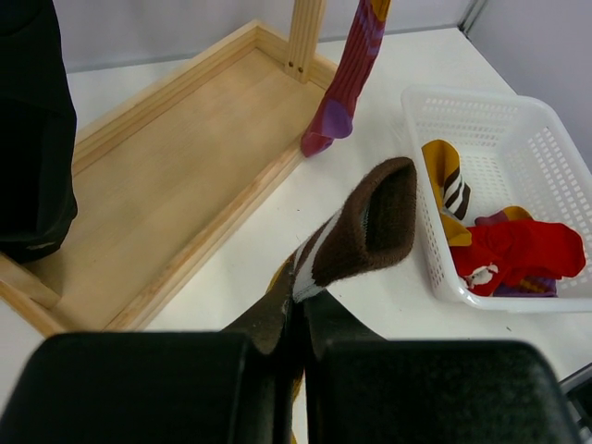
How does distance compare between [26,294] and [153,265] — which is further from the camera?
[153,265]

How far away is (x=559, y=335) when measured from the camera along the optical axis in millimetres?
500

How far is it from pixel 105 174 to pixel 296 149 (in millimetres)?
269

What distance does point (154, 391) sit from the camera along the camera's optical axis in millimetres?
31

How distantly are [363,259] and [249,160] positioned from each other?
48.5cm

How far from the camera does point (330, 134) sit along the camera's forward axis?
0.44 metres

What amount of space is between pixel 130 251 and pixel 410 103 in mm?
446

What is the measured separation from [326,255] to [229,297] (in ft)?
1.21

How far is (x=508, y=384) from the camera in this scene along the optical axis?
1.23 inches

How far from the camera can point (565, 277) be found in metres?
0.51

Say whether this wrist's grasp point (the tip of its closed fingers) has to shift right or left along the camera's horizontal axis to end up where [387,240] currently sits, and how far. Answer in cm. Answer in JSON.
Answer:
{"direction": "right", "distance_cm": 2.6}

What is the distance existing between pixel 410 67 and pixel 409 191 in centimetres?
73.7

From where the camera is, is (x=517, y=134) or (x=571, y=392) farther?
(x=517, y=134)

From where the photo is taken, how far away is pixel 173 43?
65.2cm

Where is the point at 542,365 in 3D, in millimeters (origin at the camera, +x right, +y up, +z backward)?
(22, -13, -33)

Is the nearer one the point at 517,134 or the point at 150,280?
the point at 150,280

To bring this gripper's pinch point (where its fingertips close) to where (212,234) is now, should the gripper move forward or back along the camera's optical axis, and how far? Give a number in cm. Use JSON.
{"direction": "forward", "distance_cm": 29.1}

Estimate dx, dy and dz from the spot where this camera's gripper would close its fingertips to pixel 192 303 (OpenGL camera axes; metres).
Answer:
(-0.131, -0.079, -0.292)

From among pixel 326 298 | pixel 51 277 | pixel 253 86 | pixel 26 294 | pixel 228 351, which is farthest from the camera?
pixel 253 86

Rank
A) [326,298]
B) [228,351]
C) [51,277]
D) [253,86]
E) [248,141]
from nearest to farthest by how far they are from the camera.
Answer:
[228,351] → [326,298] → [51,277] → [248,141] → [253,86]

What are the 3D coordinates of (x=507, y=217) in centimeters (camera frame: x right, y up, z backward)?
(31.3, 0.9, -54.8)

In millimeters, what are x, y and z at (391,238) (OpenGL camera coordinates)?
(26, -4, -103)

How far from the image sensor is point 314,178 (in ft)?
1.85

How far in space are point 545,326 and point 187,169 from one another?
1.825 feet

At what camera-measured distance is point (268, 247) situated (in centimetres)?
49.5

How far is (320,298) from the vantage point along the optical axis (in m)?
0.10

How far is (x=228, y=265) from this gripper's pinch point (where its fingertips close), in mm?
339
